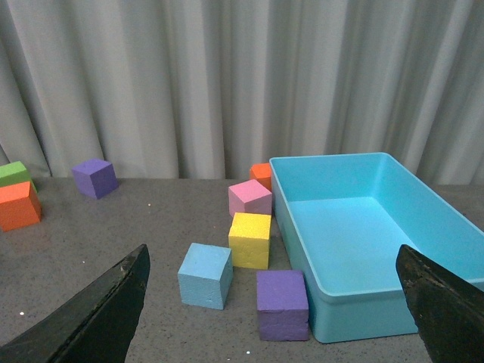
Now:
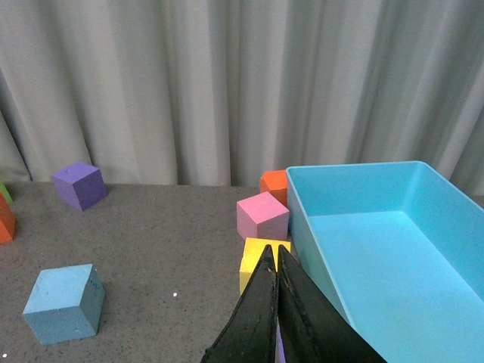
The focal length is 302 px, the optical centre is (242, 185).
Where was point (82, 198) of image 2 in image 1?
[97, 188]
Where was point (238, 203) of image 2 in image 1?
[229, 187]
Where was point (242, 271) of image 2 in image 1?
[230, 235]
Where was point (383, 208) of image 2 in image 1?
[355, 194]
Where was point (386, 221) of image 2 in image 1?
[357, 204]
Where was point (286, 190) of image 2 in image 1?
[270, 178]
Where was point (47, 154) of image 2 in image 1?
[66, 152]
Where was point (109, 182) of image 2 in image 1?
[119, 177]
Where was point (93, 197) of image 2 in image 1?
[106, 187]
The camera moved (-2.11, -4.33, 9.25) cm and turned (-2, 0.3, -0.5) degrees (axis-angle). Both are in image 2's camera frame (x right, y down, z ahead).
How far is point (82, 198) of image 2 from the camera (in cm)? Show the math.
Match in image 1: (97, 188)
Lens distortion: small
Corrected for the turn = (97, 188) rotated by (2, -0.3, 0.5) degrees = (95, 176)
Disparity in y = 176 − 198 = -22 px
Pixels from centre = 176 − 185 = -9 px
Depth = (focal length × move down − pixels from centre × move ahead) ÷ disparity = (302 × (-4.33) − (-9) × 9.25) ÷ (-22) = (-1307.66 − (-83.25)) ÷ (-22) = -1224.41 ÷ (-22) = 55.7 cm
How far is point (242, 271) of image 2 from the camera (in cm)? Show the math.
Match in image 1: (230, 235)
Lens distortion: small
Corrected for the turn = (230, 235) rotated by (2, -0.3, 0.5) degrees = (228, 224)
Disparity in y = 224 − 271 = -47 px
Pixels from centre = 224 − 185 = 39 px
Depth = (focal length × move down − pixels from centre × move ahead) ÷ disparity = (302 × (-4.33) − 39 × 9.25) ÷ (-47) = (-1307.66 − 360.75) ÷ (-47) = -1668.41 ÷ (-47) = 35.5 cm
